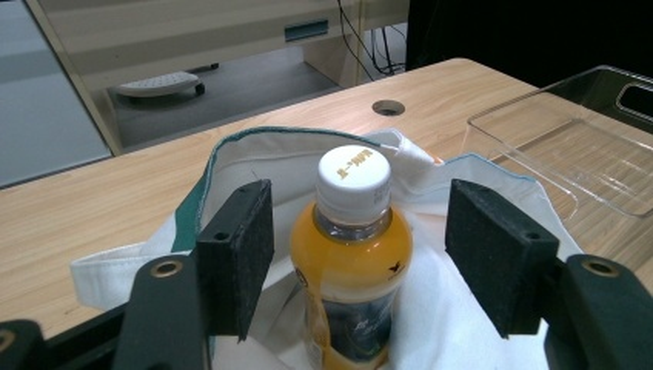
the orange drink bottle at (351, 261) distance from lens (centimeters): 14
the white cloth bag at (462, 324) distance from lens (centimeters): 22
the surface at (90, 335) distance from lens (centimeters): 6
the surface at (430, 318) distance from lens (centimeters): 21
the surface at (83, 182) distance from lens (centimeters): 38
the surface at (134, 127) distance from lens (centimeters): 160
